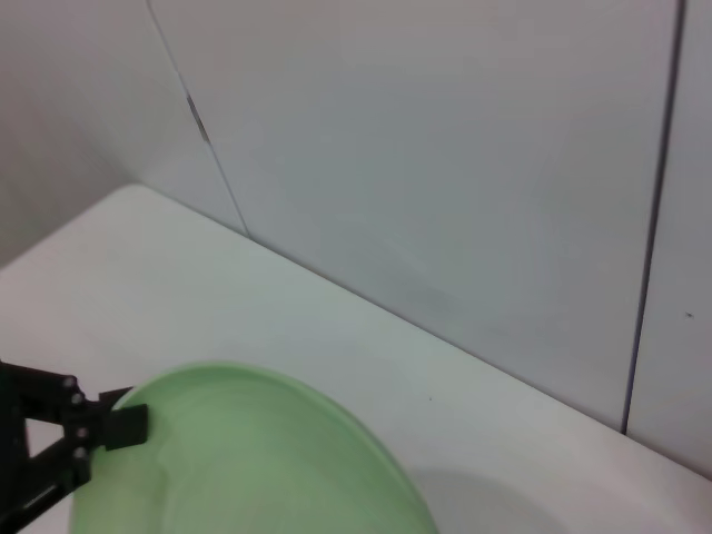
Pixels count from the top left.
When you look at this picture and think about how far things are from the camera, which would you say is nearer, the surface at (x=7, y=308) or the surface at (x=325, y=326)?
=> The surface at (x=325, y=326)
How far is the surface at (x=592, y=158) from me, looking through this camera?
=> 327 millimetres
Can you tell how far the surface at (x=407, y=240) is from the camera?
=> 489 millimetres
Is the surface at (x=621, y=512) at a shallower depth than the surface at (x=304, y=344)?
=> Yep
How far away from the viewer does the surface at (x=455, y=30) sit?
=> 332 millimetres
Estimate how far the surface at (x=455, y=30) lies from the surface at (x=325, y=326) in the physical scene.
=> 311 millimetres
